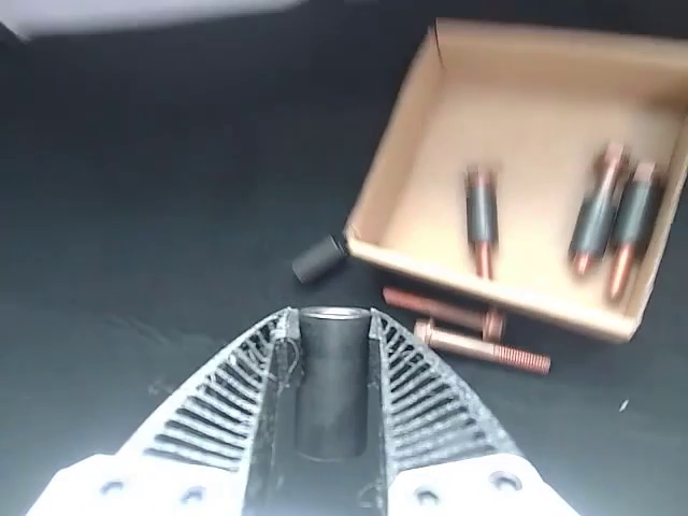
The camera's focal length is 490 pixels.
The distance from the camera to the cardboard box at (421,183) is 31.9 cm.
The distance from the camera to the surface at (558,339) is 27.7 cm.
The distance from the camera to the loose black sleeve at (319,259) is 33.1 cm.
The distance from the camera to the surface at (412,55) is 34.9 cm.
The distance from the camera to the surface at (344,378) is 12.5 cm.
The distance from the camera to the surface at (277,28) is 39.7 cm.
